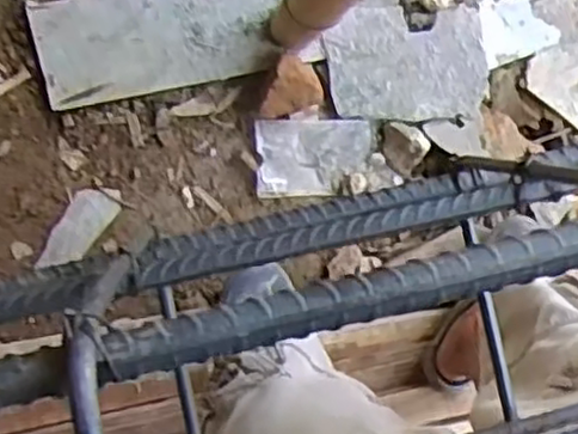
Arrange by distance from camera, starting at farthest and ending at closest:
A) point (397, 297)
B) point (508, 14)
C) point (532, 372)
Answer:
point (508, 14) → point (532, 372) → point (397, 297)

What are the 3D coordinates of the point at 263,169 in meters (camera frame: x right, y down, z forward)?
(-0.039, -0.073, 1.287)

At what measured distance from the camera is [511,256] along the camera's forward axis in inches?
8.74

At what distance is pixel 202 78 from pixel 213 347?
108.4cm

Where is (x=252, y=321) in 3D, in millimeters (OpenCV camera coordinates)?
(-9, 27, 219)

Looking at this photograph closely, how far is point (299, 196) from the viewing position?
129.8cm

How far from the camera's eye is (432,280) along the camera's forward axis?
0.724 ft

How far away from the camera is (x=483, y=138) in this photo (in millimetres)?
1258

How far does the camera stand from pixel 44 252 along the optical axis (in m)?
1.289

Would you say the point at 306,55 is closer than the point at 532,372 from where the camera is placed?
No

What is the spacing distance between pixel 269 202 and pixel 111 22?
1.155 feet

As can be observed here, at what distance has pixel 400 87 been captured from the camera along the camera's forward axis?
1261 mm

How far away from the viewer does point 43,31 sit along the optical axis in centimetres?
123.7

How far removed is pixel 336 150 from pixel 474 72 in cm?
24.1

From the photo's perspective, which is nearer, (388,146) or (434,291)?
(434,291)

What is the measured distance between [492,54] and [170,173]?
52.2 cm

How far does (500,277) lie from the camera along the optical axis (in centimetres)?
22.2

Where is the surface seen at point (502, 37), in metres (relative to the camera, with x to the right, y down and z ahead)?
(0.322, -0.271, 1.240)

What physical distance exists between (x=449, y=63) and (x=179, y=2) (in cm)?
41.1

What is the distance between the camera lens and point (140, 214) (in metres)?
1.296

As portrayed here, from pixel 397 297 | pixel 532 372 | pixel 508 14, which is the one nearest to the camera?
pixel 397 297

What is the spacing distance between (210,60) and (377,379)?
539mm

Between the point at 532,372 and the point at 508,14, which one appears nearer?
the point at 532,372
